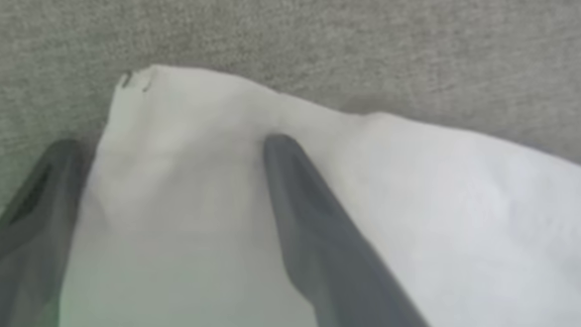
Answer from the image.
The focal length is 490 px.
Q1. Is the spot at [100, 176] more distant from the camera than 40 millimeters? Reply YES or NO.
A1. YES

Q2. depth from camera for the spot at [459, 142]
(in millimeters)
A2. around 109 millimeters

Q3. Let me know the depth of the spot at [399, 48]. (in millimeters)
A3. around 104 millimeters

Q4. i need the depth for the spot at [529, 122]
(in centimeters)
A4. around 11.3 centimeters

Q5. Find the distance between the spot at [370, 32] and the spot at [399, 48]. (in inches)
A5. around 0.3 inches

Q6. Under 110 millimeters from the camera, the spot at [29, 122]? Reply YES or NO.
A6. YES

